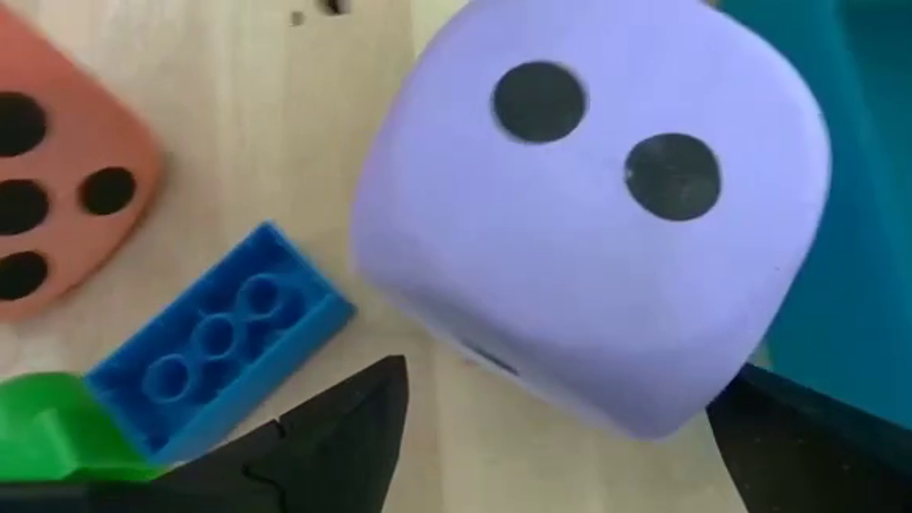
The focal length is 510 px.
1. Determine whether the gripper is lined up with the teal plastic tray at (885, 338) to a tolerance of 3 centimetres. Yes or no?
no
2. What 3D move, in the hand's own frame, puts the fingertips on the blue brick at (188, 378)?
9.5 centimetres left, 1.5 centimetres down, 2.2 centimetres forward
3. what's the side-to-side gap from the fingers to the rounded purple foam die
0.4 centimetres right
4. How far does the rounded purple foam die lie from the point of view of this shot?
around 8.0 centimetres
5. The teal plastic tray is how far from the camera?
around 10.7 centimetres
